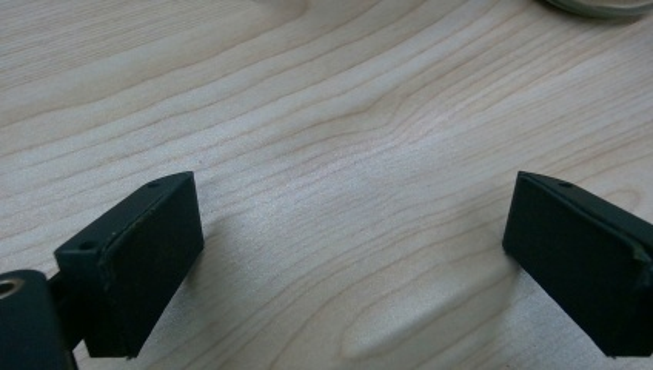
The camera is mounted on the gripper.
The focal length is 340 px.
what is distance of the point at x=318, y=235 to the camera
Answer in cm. Approx. 13.3 cm
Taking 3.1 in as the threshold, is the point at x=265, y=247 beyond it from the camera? Yes
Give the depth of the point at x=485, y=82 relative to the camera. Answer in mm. Approx. 169 mm
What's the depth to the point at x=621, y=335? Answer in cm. Approx. 6.6 cm
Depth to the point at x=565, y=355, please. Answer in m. Approx. 0.114 m
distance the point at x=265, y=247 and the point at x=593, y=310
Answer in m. Approx. 0.101 m
